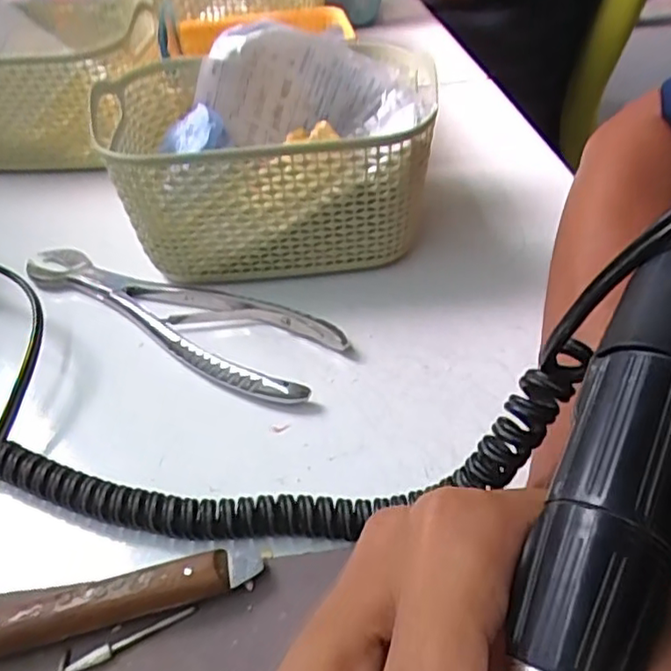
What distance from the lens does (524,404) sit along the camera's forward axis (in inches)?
7.88

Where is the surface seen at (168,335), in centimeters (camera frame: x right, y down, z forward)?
(-8.3, 0.0, 31.4)

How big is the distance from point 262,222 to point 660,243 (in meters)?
0.198

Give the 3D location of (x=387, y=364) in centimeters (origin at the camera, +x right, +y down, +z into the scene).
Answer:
(2.5, 1.4, 30.3)

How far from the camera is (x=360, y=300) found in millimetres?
336

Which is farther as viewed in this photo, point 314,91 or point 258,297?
point 314,91

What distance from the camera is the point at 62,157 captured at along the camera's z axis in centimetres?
43.5

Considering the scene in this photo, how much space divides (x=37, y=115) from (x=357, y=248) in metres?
0.238

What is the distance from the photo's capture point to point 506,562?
13.3 cm

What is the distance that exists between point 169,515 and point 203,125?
20.2cm

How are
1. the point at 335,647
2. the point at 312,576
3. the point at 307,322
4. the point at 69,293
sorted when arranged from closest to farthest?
the point at 335,647
the point at 312,576
the point at 307,322
the point at 69,293

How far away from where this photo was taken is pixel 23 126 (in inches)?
16.39

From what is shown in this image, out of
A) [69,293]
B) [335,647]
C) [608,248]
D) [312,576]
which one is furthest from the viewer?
[69,293]

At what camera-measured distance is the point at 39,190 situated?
17.02 inches

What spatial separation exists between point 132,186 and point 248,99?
0.380 ft

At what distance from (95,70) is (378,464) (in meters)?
0.299

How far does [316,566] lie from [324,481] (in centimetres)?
3.9

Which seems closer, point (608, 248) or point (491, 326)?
point (608, 248)

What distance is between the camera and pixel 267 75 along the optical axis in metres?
0.367

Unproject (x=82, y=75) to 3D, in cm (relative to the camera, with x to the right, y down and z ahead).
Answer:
(-15.5, -15.9, 38.9)

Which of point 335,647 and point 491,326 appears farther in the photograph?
point 491,326

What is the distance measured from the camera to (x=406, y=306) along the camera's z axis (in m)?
0.332

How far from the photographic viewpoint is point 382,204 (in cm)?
31.4
